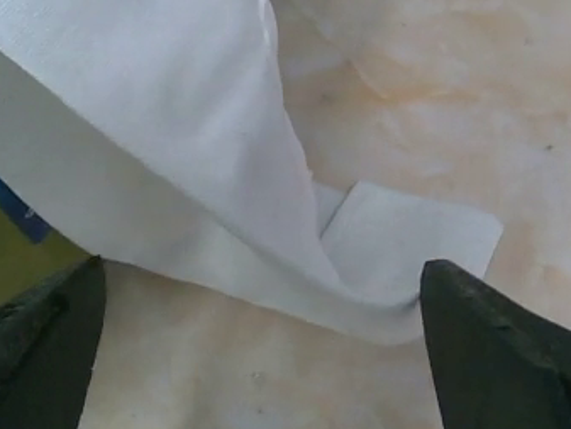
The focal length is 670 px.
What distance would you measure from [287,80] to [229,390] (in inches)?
4.93

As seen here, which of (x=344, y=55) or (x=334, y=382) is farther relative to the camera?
(x=344, y=55)

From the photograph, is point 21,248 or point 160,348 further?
point 160,348

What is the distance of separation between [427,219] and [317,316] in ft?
0.189

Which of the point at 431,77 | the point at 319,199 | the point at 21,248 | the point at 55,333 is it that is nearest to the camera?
the point at 55,333

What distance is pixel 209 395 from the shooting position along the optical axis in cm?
21.6

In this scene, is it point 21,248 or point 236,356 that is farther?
point 236,356

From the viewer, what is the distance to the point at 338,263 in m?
0.235

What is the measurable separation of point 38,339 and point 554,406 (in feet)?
0.257

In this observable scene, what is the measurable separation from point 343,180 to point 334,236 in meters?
0.023

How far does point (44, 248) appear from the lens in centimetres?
16.9

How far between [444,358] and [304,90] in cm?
15.8

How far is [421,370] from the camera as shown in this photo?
21.9 centimetres

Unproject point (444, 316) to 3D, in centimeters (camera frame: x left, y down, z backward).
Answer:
(-3.2, 2.0, -13.3)

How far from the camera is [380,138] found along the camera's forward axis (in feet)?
0.845

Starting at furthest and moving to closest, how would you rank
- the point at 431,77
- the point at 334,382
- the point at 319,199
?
the point at 431,77
the point at 319,199
the point at 334,382

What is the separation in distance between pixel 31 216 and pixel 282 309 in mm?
92

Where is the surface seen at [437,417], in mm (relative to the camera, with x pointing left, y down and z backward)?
(-48, 64, -212)

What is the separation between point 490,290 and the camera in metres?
0.128

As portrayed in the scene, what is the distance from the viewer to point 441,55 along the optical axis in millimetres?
274

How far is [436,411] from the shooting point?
213 millimetres

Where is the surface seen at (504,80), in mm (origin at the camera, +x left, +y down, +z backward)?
(-89, -54, -268)

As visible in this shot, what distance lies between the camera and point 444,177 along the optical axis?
0.249 m
